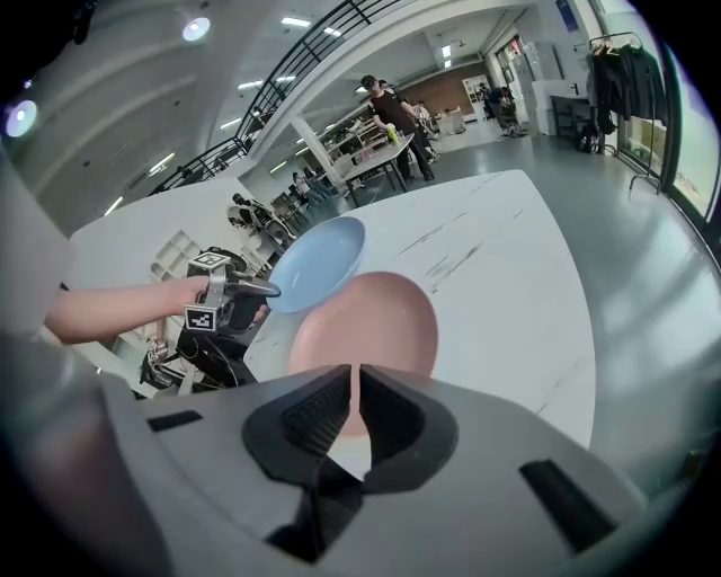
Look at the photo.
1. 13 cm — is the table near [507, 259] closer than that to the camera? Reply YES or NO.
NO
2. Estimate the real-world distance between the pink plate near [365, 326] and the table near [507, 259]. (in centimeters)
26.0 cm
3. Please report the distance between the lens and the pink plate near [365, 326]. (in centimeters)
28.5 cm
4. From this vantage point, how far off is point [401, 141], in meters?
1.562 m
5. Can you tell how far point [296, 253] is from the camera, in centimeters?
43.3 cm
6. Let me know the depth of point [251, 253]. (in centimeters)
321.3 cm
